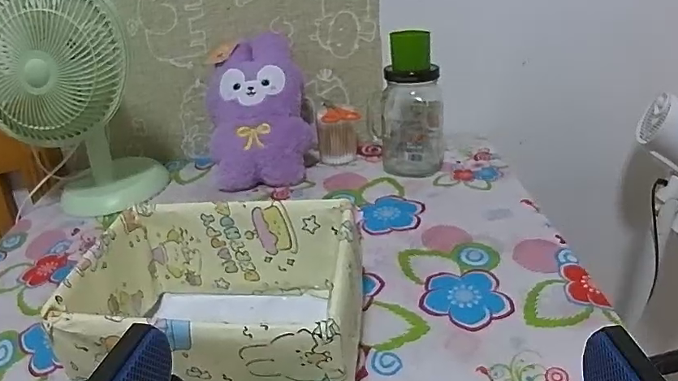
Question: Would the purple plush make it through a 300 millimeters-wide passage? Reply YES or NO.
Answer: YES

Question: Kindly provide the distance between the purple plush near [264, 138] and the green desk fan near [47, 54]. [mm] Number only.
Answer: 295

